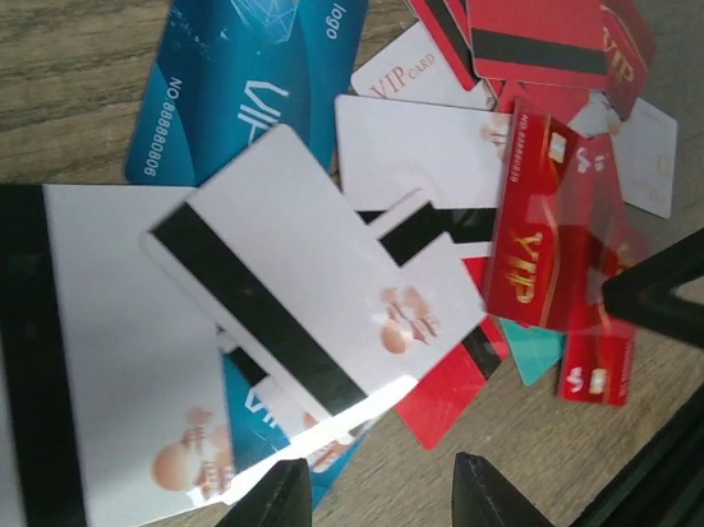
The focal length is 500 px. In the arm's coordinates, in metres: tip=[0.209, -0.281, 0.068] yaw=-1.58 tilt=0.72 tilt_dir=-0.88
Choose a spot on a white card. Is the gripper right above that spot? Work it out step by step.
White card: at (409, 70)
Where the gripper would land: (268, 428)
Offset right in the image ≈ 0.051 m
Offset up in the image ≈ 0.115 m
Image right, in the arm's axes = (cos(yaw), sin(yaw)) = (cos(-1.58), sin(-1.58)) = (-0.009, -1.000)
Image up, in the arm's axes = (-sin(yaw), cos(yaw)) = (1.000, -0.009)
Move = offset right × image right + offset up × image up = 0.051 × (-0.009, -1.000) + 0.115 × (1.000, -0.009) = (0.115, -0.052) m
Target = tip + move = (0.209, -0.281) + (0.115, -0.052) = (0.324, -0.333) m
Distance to move = √(0.115² + (-0.052)²) = 0.126 m
Lined up (within 0.02 m)? 0.126 ≥ 0.02, so no
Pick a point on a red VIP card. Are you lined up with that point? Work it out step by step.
Red VIP card: at (546, 38)
Where the gripper would land: (268, 428)
Offset right in the image ≈ 0.123 m
Offset up in the image ≈ 0.147 m
Image right, in the arm's axes = (cos(yaw), sin(yaw)) = (cos(-1.58), sin(-1.58)) = (-0.009, -1.000)
Image up, in the arm's axes = (-sin(yaw), cos(yaw)) = (1.000, -0.009)
Move = offset right × image right + offset up × image up = 0.123 × (-0.009, -1.000) + 0.147 × (1.000, -0.009) = (0.146, -0.124) m
Target = tip + move = (0.209, -0.281) + (0.146, -0.124) = (0.355, -0.405) m
Distance to move = √(0.146² + (-0.124)²) = 0.192 m
Lined up (within 0.02 m)? 0.192 ≥ 0.02, so no
